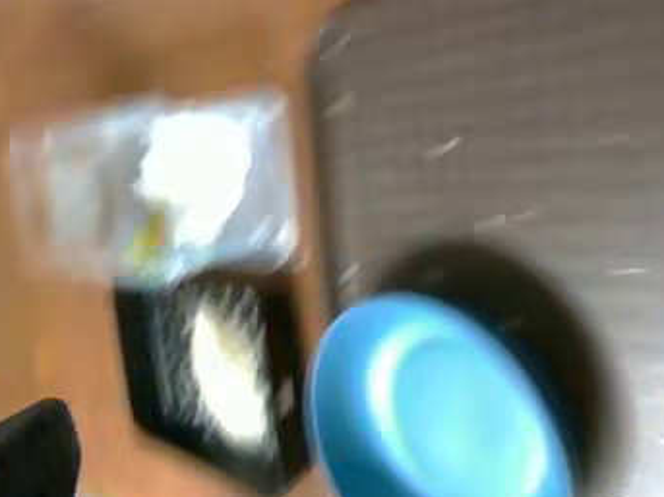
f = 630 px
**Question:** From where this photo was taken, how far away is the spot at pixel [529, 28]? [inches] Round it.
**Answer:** 13 in

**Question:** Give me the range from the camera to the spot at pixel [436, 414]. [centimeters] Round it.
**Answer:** 44 cm

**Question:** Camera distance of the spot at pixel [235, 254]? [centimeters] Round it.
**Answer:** 57 cm

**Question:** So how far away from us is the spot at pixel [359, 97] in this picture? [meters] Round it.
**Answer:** 0.44 m

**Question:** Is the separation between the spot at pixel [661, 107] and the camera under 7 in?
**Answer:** No

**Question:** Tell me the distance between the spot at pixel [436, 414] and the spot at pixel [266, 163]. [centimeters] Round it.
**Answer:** 24 cm

